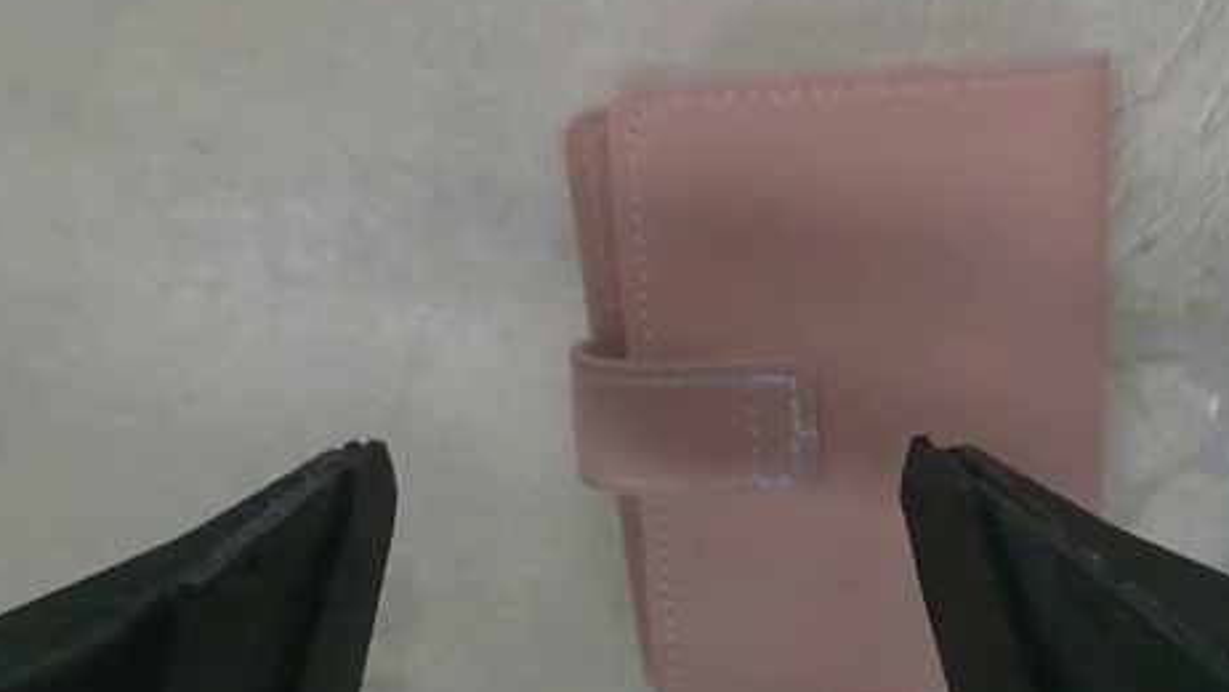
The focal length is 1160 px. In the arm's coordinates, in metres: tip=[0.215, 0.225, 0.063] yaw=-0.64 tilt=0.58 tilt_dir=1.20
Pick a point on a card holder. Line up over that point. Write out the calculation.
Card holder: at (839, 224)
Spot straight below the gripper: (700, 333)
Gap right in the picture ≈ 0.022 m
Gap up in the picture ≈ 0.018 m
Picture right, in the arm's axes = (cos(yaw), sin(yaw)) = (cos(-0.64), sin(-0.64)) = (0.802, -0.597)
Picture up, in the arm's axes = (-sin(yaw), cos(yaw)) = (0.597, 0.802)
Move = gap right × picture right + gap up × picture up = 0.022 × (0.802, -0.597) + 0.018 × (0.597, 0.802) = (0.028, 0.001) m
New position = tip + move = (0.215, 0.225) + (0.028, 0.001) = (0.243, 0.226) m
Length of the move = √(0.028² + 0.001²) = 0.028 m
Already lined up (within 0.02 m)? 0.028 ≥ 0.02, so no
